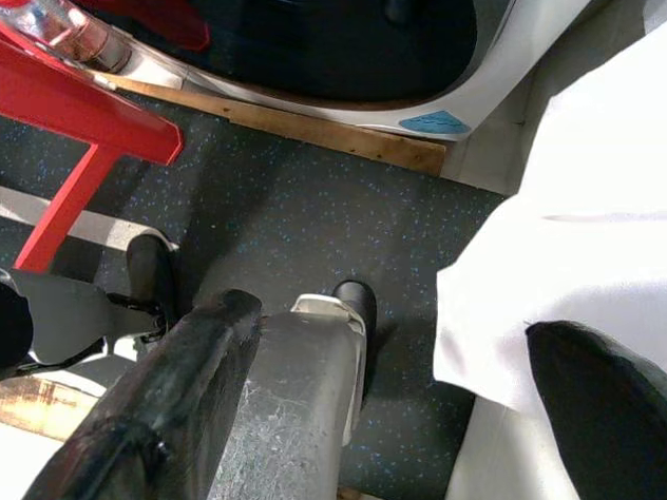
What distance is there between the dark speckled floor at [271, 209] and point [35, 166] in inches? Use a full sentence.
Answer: The distance from the dark speckled floor at [271, 209] to point [35, 166] is 15.9 inches.
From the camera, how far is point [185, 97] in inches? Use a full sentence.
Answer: The range from the camera to point [185, 97] is 28.4 inches.
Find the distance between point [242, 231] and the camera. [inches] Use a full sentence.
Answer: The camera depth at point [242, 231] is 25.7 inches.
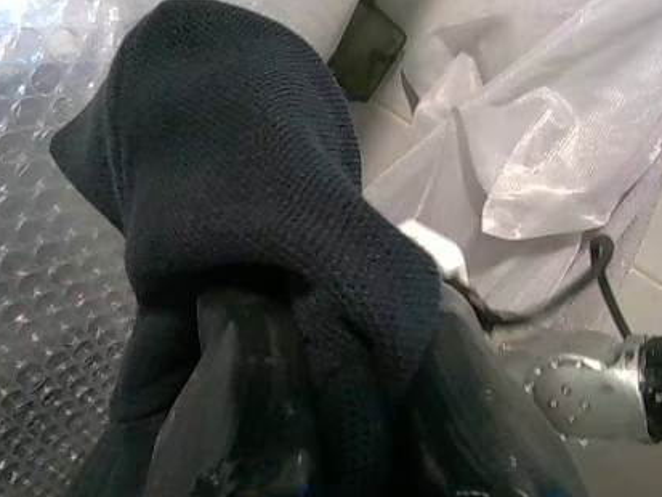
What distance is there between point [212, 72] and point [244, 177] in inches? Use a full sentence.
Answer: The distance from point [212, 72] to point [244, 177] is 0.9 inches.
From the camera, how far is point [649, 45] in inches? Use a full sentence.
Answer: The range from the camera to point [649, 45] is 17.0 inches.
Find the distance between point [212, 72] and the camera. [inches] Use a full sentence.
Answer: The camera depth at point [212, 72] is 3.8 inches.
